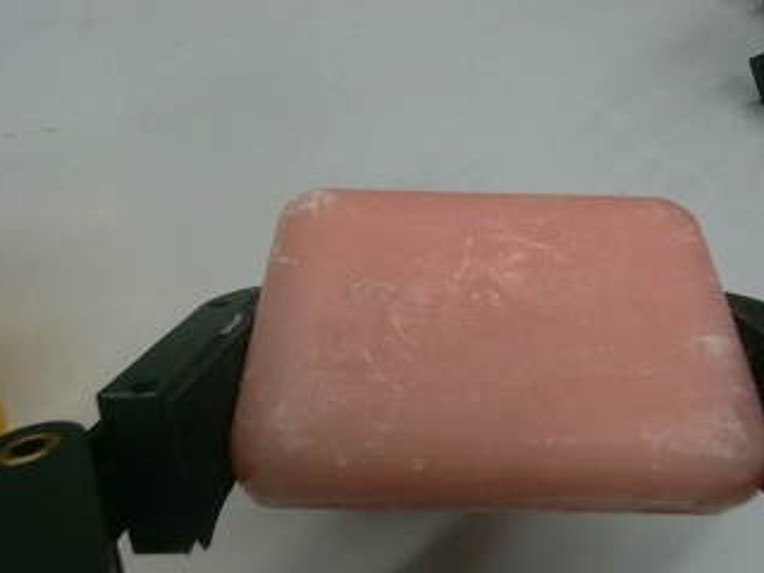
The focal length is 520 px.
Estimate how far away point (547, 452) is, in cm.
6.7
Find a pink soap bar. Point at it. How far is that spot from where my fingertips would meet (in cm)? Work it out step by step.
Where the fingertips would meet: pixel (476, 321), depth ≈ 11.4 cm
Pink soap bar: pixel (497, 366), depth ≈ 7.2 cm
Forward = object depth - fingertip depth = 7.2 - 11.4 = -4.2 cm
Right of the fingertips ≈ 0.0 cm
Down from the fingertips ≈ 0.4 cm
Straight-line distance = √(forward² + right² + down²) = √((-4.2)² + 0.0² + 0.4²) = 4.2 cm
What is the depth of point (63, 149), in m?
0.188
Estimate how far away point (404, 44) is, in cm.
23.2
